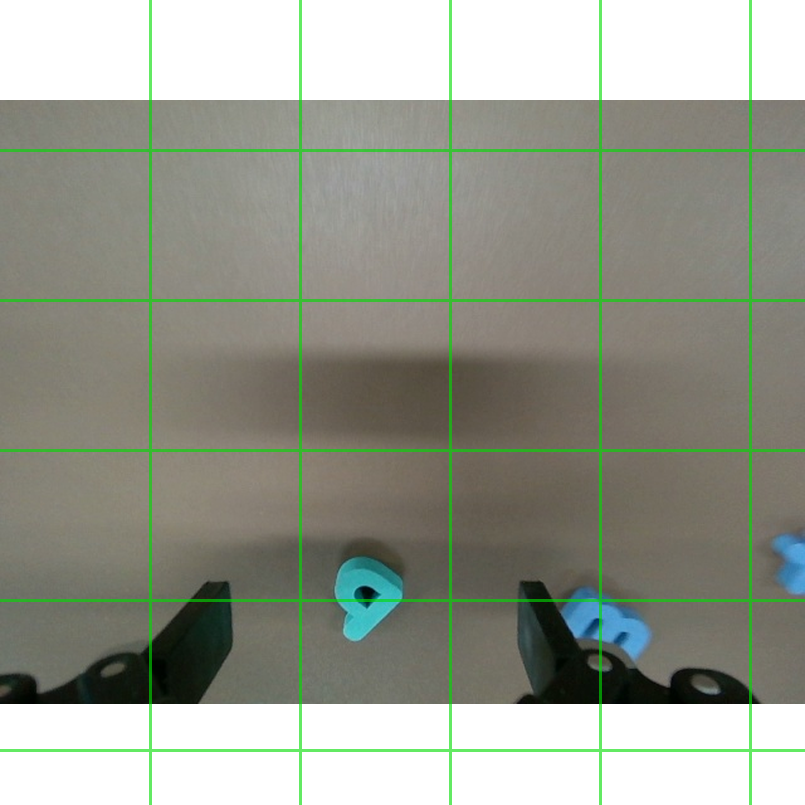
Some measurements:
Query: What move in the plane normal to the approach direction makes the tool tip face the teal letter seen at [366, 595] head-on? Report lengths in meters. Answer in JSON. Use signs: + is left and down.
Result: {"left_m": 0.006, "down_m": 0.017}
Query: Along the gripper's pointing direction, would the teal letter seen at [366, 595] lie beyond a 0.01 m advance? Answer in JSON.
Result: {"value": true}
